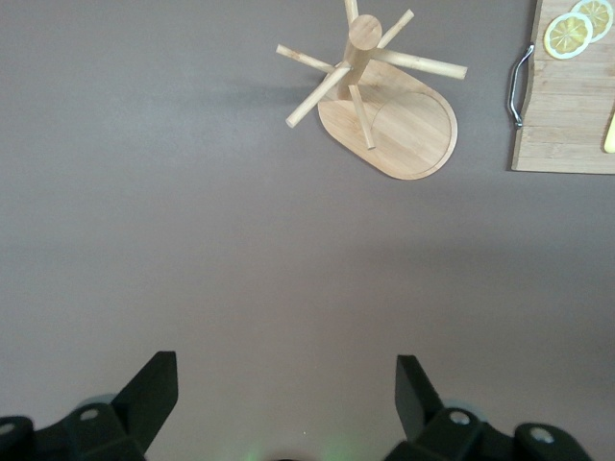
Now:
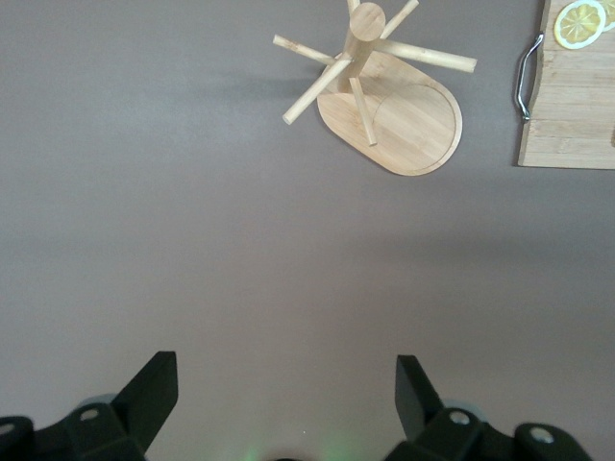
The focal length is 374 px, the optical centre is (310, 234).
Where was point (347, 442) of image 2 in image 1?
[347, 442]
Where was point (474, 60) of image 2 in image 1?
[465, 68]
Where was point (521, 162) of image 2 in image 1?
[514, 167]
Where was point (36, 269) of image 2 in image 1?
[43, 270]
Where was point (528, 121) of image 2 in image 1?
[520, 127]
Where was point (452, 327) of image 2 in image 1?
[449, 328]
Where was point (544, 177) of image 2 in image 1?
[537, 181]
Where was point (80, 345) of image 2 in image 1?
[84, 345]
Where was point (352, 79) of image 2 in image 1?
[351, 86]
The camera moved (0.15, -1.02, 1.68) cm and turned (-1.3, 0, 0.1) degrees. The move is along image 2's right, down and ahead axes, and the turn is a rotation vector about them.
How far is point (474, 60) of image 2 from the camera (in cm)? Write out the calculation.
Match in image 1: (465, 68)
Lens distortion: small
Without the rotation = (465, 68) rotated by (1.3, 0, -0.1) degrees = (466, 57)
Shift in x = 466 - 474 = -8 px, too small to triangulate
Estimated depth ≈ 26.7 cm
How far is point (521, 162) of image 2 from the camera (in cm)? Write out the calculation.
Match in image 1: (514, 167)
Lens distortion: small
Without the rotation = (514, 167) rotated by (1.3, 0, -0.1) degrees = (515, 158)
Shift in x = 515 - 521 = -6 px, too small to triangulate
Estimated depth ≈ 54.0 cm
